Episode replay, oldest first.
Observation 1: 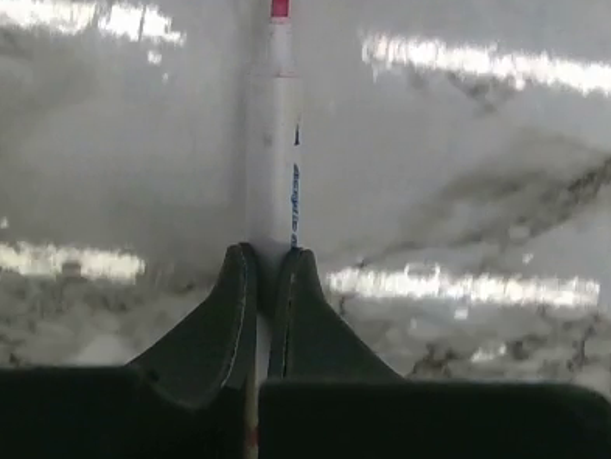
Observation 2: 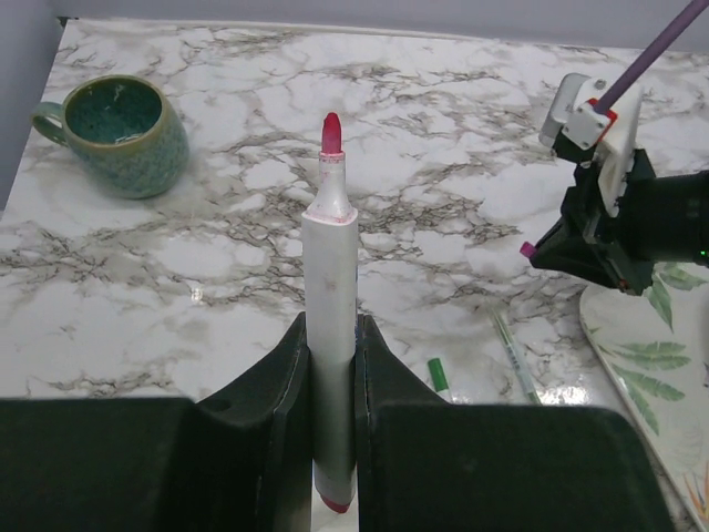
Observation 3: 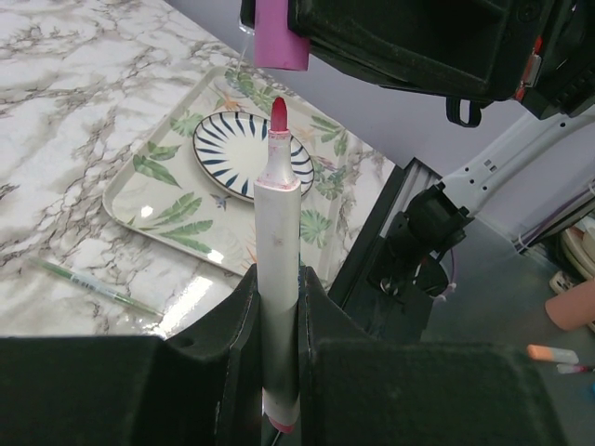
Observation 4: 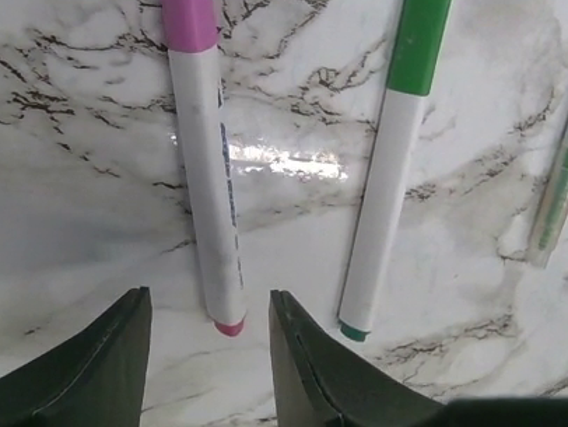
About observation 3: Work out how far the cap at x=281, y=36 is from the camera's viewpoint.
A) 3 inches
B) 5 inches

A) 3 inches

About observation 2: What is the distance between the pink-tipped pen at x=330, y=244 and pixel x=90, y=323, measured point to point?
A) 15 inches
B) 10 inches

A) 15 inches

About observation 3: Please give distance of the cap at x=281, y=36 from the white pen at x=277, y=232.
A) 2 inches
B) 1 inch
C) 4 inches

A) 2 inches

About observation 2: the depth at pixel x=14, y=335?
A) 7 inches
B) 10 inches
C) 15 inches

C) 15 inches

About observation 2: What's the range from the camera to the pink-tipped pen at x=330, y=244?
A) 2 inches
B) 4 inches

B) 4 inches

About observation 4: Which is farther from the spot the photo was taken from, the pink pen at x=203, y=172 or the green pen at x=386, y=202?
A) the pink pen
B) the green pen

B) the green pen

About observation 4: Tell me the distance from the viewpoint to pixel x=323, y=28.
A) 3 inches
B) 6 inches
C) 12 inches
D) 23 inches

B) 6 inches

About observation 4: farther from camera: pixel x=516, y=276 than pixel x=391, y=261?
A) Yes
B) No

A) Yes

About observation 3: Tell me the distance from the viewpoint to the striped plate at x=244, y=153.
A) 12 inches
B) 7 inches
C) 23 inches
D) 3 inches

C) 23 inches

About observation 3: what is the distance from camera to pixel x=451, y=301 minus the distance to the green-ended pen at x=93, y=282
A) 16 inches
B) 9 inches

B) 9 inches

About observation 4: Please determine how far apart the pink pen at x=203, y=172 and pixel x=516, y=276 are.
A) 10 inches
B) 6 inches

B) 6 inches

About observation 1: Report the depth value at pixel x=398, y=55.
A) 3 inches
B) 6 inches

B) 6 inches

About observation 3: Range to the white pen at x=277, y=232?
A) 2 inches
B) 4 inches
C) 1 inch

B) 4 inches

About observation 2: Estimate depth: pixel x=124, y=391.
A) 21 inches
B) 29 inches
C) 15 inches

C) 15 inches

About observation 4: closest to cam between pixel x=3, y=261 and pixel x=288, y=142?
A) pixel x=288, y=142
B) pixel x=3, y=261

B) pixel x=3, y=261

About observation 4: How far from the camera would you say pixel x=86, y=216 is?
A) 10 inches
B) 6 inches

B) 6 inches

